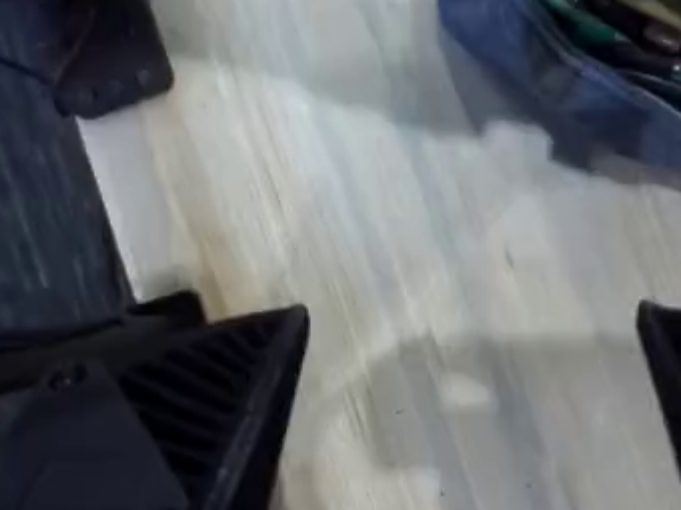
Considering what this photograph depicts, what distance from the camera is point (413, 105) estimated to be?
47.0cm

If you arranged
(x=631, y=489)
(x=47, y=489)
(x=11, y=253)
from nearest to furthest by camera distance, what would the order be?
(x=47, y=489) → (x=631, y=489) → (x=11, y=253)

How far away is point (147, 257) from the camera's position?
1.662 ft

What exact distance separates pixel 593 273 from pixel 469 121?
0.125 metres

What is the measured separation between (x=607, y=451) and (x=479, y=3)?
0.281 metres

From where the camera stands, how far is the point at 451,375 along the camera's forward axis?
45.9 centimetres

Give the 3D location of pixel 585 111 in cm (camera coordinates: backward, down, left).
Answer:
(-37.9, -7.8, -13.1)

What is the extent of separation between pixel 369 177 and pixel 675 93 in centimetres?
19.4

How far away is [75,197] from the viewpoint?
1.510 m

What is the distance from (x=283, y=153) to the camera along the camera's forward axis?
0.488 meters

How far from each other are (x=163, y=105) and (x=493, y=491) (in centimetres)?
32.9

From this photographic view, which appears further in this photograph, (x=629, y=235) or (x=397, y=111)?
(x=397, y=111)

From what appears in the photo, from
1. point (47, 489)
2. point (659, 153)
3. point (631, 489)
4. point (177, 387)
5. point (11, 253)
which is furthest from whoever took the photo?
point (11, 253)

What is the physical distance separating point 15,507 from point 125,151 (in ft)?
1.365

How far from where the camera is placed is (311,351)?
1.576ft

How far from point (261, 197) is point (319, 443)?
0.163 m

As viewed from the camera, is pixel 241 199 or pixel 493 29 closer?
pixel 493 29

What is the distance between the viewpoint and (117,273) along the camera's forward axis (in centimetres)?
149.2

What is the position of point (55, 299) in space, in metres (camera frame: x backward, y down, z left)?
(-1.517, 0.085, 0.537)

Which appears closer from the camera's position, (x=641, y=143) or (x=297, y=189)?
(x=641, y=143)

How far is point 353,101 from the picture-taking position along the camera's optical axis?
1.570 ft

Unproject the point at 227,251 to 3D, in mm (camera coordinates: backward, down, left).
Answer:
(-494, -3, 71)

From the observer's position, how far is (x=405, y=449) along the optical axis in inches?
18.29
